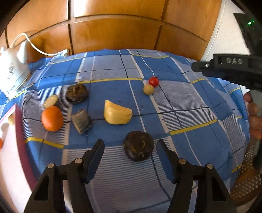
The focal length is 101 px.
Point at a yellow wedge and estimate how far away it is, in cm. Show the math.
Position in the image: (117, 115)
Endpoints: (104, 110), (130, 120)
Size in the image = √((130 − 104)² + (120 − 110)²) = 28 px
Actual size ≈ 4.5 cm
Distance from the camera = focal length × actual size ÷ size in the image = 101 × 4.5 ÷ 28 = 16.2 cm
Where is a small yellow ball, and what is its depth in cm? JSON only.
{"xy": [148, 89], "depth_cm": 21.0}
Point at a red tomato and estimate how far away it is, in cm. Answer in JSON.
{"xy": [153, 81], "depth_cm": 22.6}
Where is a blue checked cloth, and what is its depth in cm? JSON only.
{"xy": [188, 131], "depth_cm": 17.5}
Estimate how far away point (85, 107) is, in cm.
17.9
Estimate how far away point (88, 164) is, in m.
0.069
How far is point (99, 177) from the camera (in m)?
0.114
